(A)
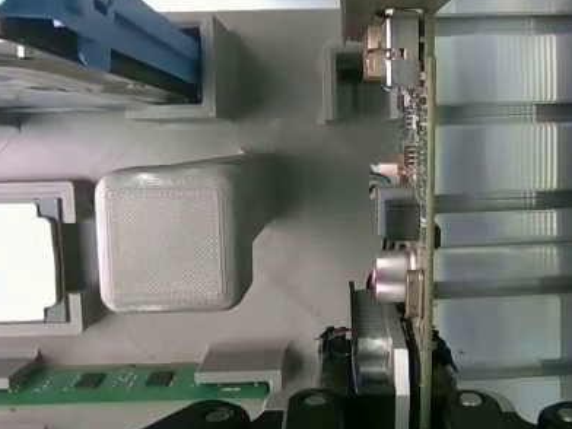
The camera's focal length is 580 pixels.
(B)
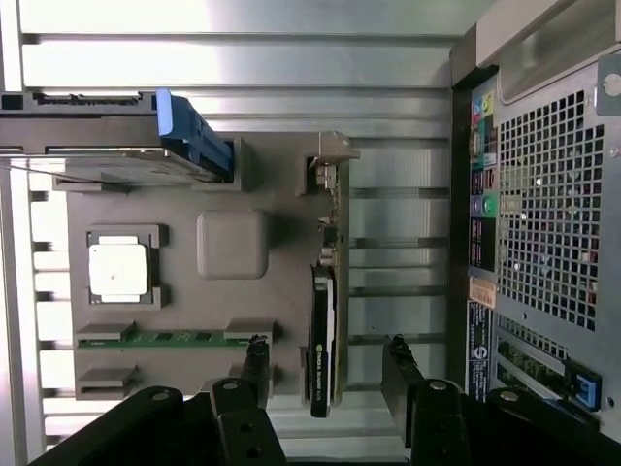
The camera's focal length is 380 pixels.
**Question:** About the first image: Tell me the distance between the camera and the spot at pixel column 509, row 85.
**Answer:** 24.4 cm.

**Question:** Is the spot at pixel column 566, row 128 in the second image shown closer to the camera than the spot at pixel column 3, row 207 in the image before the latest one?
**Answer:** Yes.

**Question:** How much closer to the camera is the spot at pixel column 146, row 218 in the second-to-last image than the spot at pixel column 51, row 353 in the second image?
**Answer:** 19.2 cm.

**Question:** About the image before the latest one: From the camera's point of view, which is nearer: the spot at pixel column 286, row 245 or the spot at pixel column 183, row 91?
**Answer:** The spot at pixel column 183, row 91.

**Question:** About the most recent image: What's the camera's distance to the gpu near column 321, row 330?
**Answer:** 22.9 cm.

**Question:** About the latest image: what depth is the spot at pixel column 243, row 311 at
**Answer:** 30.3 cm.

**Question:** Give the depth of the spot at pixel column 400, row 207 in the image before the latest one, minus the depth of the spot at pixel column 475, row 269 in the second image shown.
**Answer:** -15.6 cm.

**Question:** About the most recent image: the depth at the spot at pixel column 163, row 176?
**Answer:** 22.7 cm.

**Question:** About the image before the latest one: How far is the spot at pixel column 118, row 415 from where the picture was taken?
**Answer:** 27.3 cm.

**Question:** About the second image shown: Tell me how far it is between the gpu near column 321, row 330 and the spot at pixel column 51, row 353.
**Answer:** 23.5 cm.

